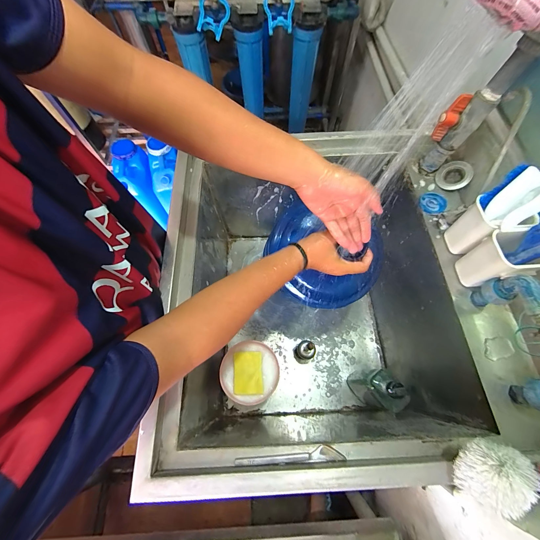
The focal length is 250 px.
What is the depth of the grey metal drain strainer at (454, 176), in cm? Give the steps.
Endpoints: (434, 176), (473, 176)
Actual span ≈ 9.1 cm
Span in the image = 473 - 434 = 39 px
Depth = focal length * actual span / span in the image = 250 * 9.1 / 39 = 58.3 cm
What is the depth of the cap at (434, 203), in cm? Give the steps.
Endpoints: (418, 203), (447, 203)
Actual span ≈ 6.6 cm
Span in the image = 447 - 418 = 29 px
Depth = focal length * actual span / span in the image = 250 * 6.6 / 29 = 56.9 cm
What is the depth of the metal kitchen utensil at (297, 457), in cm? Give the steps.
Endpoints: (234, 460), (343, 454)
Actual span ≈ 16.7 cm
Span in the image = sqrt((343 - 234)^2 + (460 - 454)^2) = 109 px
Depth = focal length * actual span / span in the image = 250 * 16.7 / 109 = 38.3 cm
